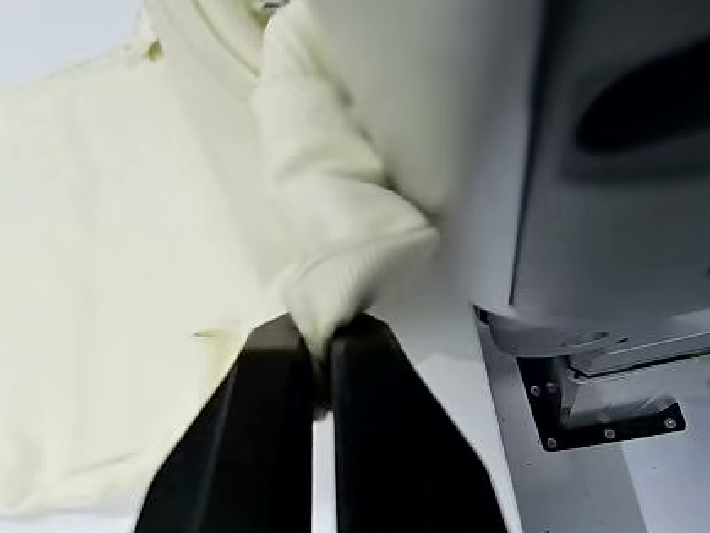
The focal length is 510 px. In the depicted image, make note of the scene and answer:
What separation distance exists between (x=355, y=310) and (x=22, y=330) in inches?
12.39

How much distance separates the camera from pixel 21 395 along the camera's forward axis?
0.291 meters

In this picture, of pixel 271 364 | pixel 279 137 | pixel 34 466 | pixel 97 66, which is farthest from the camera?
pixel 97 66

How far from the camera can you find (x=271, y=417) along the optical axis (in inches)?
2.49

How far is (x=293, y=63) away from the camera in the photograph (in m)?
0.112

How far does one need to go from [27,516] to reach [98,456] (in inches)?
1.88

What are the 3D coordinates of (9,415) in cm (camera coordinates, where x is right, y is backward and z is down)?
(-19.6, -28.7, 8.5)

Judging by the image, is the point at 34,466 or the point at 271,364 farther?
the point at 34,466

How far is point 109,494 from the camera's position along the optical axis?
0.242m

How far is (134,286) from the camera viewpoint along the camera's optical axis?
302 millimetres

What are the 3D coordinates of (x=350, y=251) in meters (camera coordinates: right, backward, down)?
(-0.001, -0.084, -0.002)

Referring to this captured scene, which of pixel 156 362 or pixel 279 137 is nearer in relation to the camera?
pixel 279 137

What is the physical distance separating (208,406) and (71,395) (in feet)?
0.846

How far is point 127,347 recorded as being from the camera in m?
0.281

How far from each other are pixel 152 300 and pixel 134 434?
0.075 metres

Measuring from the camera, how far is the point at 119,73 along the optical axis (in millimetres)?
399

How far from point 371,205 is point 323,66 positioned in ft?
0.115

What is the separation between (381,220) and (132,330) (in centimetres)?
23.8

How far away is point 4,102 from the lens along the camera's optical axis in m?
0.431

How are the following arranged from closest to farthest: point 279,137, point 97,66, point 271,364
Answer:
point 271,364 < point 279,137 < point 97,66

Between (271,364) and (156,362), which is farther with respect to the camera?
(156,362)

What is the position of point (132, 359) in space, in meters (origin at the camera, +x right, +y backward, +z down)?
(-0.121, -0.276, 0.051)

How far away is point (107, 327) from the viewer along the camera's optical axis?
0.963 ft
